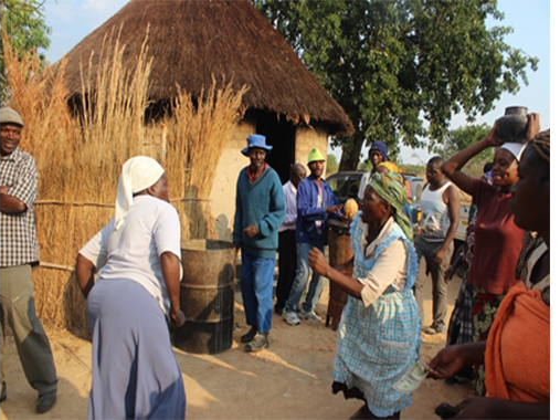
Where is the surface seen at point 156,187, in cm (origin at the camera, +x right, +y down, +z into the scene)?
(-70, -13, 258)

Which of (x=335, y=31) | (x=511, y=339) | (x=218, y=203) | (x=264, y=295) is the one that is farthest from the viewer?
(x=335, y=31)

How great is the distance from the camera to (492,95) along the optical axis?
1334 centimetres

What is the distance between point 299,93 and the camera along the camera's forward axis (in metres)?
8.80

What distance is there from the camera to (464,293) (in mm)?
3321

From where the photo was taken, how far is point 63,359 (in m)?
3.91

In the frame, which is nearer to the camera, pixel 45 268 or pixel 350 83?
pixel 45 268

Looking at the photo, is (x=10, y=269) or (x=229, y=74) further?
(x=229, y=74)

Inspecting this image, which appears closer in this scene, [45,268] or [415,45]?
[45,268]

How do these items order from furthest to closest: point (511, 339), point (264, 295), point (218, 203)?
1. point (218, 203)
2. point (264, 295)
3. point (511, 339)

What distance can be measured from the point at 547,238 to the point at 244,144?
6.79 metres

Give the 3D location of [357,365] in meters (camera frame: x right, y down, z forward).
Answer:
(0.44, 0.88, 2.63)

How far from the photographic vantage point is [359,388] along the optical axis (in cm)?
272

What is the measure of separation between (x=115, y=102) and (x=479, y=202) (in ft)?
11.3

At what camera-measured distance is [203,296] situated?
4.07 m

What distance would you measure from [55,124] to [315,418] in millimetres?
3472

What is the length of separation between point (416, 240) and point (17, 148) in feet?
11.8

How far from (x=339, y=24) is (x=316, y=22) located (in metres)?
0.63

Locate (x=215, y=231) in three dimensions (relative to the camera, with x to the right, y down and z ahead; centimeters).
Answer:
(-75, 25, 535)

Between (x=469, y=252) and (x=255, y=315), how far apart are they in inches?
77.4

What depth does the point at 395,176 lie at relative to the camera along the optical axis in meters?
2.67

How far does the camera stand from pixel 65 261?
4390 mm

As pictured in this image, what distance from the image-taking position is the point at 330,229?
482 centimetres
